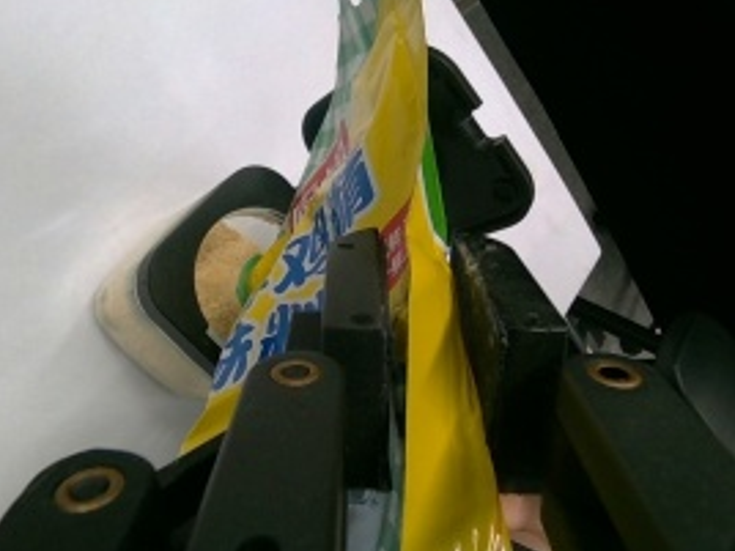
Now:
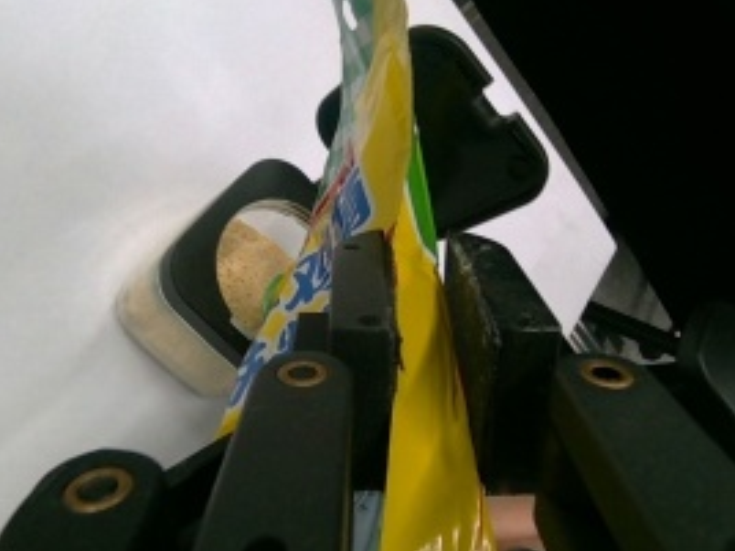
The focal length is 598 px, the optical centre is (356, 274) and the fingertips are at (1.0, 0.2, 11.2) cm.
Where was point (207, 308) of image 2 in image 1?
[183, 319]
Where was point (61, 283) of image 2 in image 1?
[38, 281]
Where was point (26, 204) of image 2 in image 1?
[3, 198]
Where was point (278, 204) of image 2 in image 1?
[260, 212]
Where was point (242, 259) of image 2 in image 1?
[221, 264]
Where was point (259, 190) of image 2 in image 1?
[241, 198]
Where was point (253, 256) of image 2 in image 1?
[232, 261]
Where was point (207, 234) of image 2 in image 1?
[187, 240]
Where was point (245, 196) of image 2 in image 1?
[227, 204]
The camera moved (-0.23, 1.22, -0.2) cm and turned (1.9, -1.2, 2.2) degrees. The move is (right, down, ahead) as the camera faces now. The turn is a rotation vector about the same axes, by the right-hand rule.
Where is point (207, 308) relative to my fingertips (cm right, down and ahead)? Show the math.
In image 1: (183, 319)
Lens distortion: small
Without the rotation = (183, 319) rotated by (-1.9, 1.2, -2.2) degrees = (198, 345)
Disparity in y = 345 - 308 = 37 px
Pixels from centre = 345 - 274 = 71 px
Depth = (focal length · move down - pixels from centre · move ahead) / disparity = (598 · 1.22 - 71 · (-0.2)) / 37 = (729.56 - (-14.2)) / 37 = 743.76 / 37 = 20.1 cm
Right of the camera = (x - centre x) · depth / focal length = (207 - 356) · 20.1 / 598 = -5.0 cm
Down from the camera = (y - centre y) · depth / focal length = (308 - 274) · 20.1 / 598 = 1.1 cm
From the fingertips = (right, down, depth) - fingertips = (-5.0, 1.1, 20.1) - (1.0, 0.2, 11.2) = (-6.0, 0.9, 8.9) cm
Between the fingers? no
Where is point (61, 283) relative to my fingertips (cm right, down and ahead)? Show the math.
In image 1: (38, 281)
Lens distortion: small
Without the rotation = (38, 281) rotated by (-1.9, 1.2, -2.2) degrees = (54, 313)
Disparity in y = 313 - 283 = 30 px
Pixels from centre = 313 - 274 = 39 px
Depth = (focal length · move down - pixels from centre · move ahead) / disparity = (598 · 1.22 - 39 · (-0.2)) / 30 = (729.56 - (-7.8)) / 30 = 737.36 / 30 = 24.6 cm
Right of the camera = (x - centre x) · depth / focal length = (61 - 356) · 24.6 / 598 = -12.1 cm
Down from the camera = (y - centre y) · depth / focal length = (283 - 274) · 24.6 / 598 = 0.4 cm
From the fingertips = (right, down, depth) - fingertips = (-12.1, 0.4, 24.6) - (1.0, 0.2, 11.2) = (-13.1, 0.2, 13.4) cm
Between the fingers? no
